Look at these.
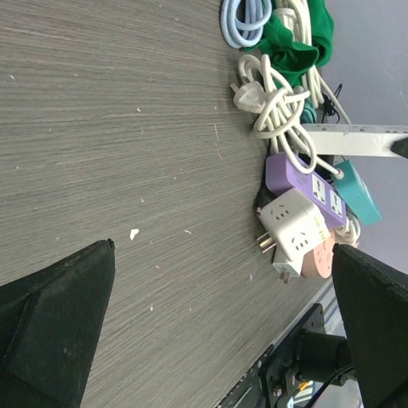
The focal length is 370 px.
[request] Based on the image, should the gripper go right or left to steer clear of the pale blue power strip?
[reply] left
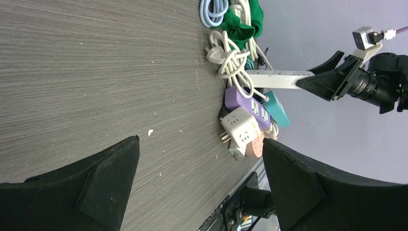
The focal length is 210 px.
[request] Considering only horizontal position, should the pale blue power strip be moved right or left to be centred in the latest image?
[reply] left
